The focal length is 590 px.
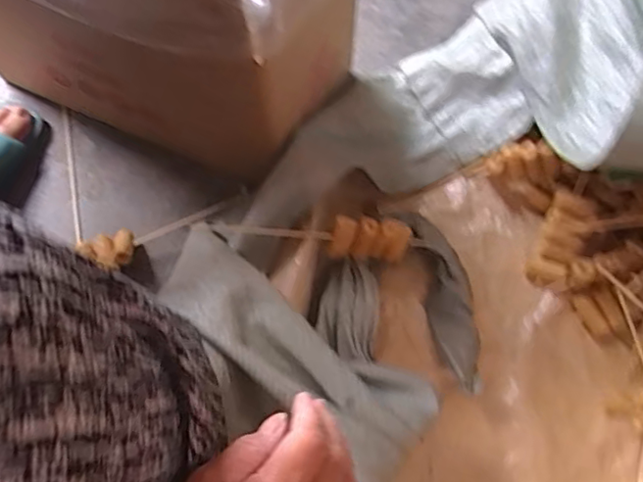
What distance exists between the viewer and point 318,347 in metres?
0.432

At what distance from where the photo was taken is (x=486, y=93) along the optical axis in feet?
2.122

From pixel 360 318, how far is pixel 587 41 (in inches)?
12.07

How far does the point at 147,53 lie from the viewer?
501mm

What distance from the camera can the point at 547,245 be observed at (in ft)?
1.960

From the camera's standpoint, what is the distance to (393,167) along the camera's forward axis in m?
0.651

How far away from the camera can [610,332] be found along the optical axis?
1.891 feet

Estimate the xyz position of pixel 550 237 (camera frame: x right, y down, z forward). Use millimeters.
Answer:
(232, -3, 600)

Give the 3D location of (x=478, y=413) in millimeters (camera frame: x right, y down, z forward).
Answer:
(148, 162, 556)

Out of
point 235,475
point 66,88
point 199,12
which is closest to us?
point 235,475

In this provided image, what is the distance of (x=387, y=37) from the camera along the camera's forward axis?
29.23 inches

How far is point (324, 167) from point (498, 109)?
22.8 centimetres

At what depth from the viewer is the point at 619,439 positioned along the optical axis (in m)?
0.544

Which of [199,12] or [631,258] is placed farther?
[631,258]

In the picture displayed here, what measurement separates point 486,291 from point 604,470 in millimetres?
192

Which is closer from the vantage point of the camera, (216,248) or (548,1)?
(216,248)

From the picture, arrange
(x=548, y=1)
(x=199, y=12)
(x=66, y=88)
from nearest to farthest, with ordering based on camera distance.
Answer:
1. (x=199, y=12)
2. (x=548, y=1)
3. (x=66, y=88)

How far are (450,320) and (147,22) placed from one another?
14.39 inches

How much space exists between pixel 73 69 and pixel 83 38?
0.224 feet

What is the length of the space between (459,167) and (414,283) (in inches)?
5.89

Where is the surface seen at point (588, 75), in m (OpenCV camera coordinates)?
(0.222, -0.137, 0.492)

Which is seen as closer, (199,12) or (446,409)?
(199,12)

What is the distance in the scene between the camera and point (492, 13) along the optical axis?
1.792 feet
